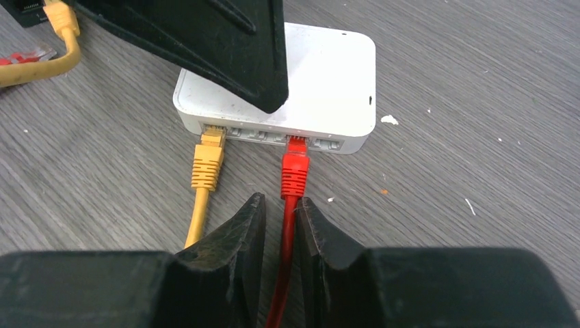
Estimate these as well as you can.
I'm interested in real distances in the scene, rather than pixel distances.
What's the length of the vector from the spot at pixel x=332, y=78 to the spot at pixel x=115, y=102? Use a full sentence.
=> The Euclidean distance from the spot at pixel x=332, y=78 to the spot at pixel x=115, y=102 measures 0.124 m.
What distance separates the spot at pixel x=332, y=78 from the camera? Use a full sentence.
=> The camera is separated from the spot at pixel x=332, y=78 by 0.152 m.
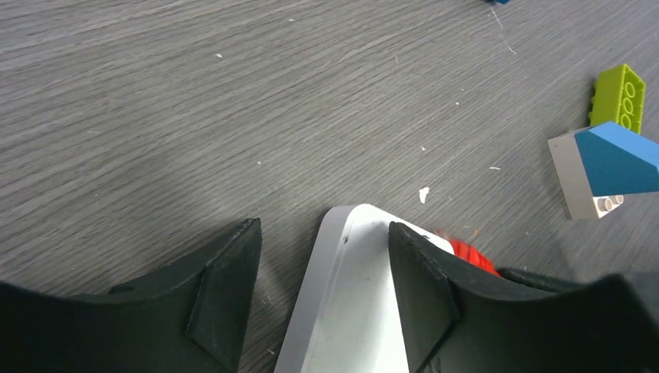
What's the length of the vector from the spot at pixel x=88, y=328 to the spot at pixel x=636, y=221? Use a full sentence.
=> The Euclidean distance from the spot at pixel x=88, y=328 to the spot at pixel x=636, y=221 measures 0.394 m.
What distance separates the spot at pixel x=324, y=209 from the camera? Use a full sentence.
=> The camera is separated from the spot at pixel x=324, y=209 by 0.167 m.
